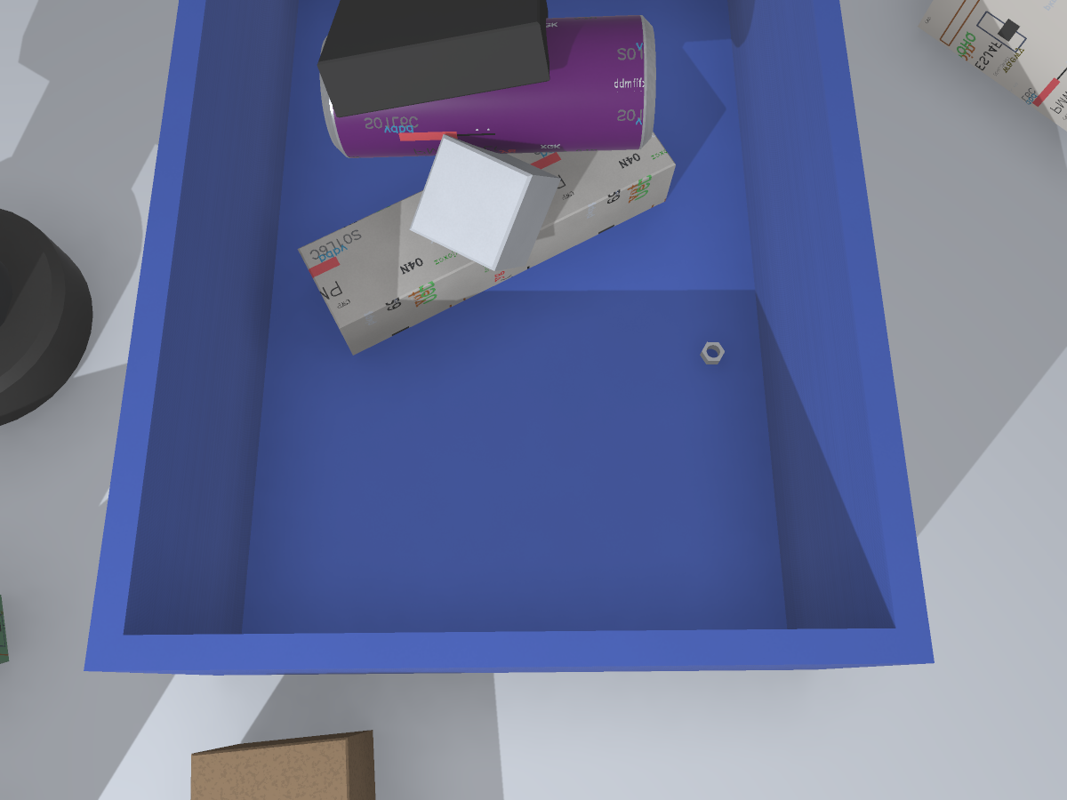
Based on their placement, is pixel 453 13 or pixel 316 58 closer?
pixel 453 13

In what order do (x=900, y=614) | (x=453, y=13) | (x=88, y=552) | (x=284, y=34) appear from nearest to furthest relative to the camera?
(x=900, y=614) → (x=453, y=13) → (x=88, y=552) → (x=284, y=34)

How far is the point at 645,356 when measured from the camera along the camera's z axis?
42.6cm

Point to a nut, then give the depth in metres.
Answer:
(714,347), 0.424 metres

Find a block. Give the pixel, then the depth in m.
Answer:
[484, 204], 0.357 m

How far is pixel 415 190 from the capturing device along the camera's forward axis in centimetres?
45.3

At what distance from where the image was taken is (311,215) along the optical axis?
44.8cm

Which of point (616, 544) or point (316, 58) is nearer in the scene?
point (616, 544)

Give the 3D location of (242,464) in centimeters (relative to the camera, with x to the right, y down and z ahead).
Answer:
(-12.8, 2.8, 38.6)

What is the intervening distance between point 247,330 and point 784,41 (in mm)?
270

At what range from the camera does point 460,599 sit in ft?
1.278

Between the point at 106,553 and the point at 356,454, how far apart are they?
0.143 metres

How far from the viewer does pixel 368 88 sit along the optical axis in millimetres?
337

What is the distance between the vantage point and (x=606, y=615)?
0.388 metres

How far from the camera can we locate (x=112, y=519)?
0.925 feet

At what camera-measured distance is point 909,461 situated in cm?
41.4

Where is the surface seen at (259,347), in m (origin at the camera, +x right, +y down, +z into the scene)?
(-0.128, -0.025, 0.412)

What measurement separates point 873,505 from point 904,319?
0.179 m

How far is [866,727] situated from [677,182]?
0.898 feet
